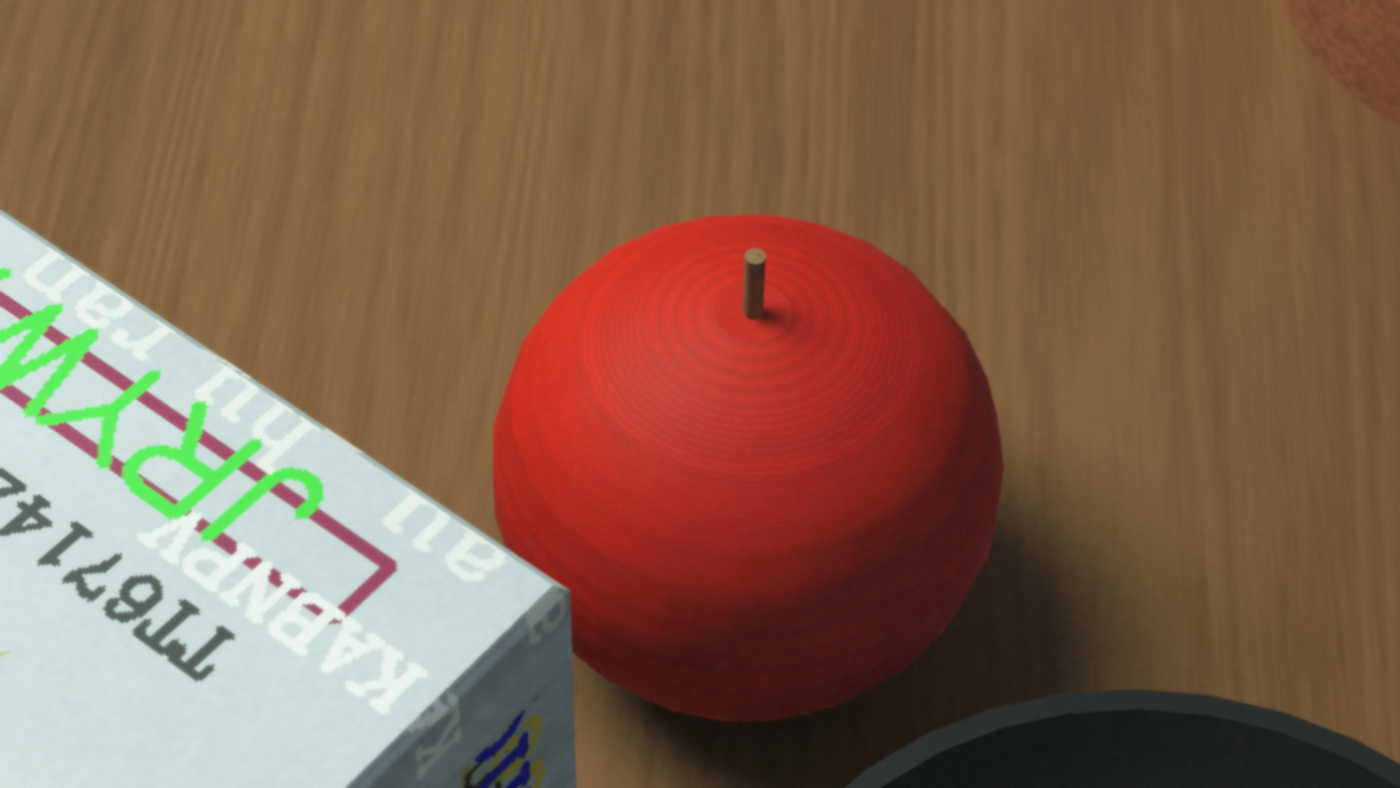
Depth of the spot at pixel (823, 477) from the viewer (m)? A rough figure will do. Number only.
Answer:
0.36
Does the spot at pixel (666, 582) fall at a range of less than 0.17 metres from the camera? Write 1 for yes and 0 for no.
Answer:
0
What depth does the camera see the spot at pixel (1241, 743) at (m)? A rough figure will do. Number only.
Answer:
0.37
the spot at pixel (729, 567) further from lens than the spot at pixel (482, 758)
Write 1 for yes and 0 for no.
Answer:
1
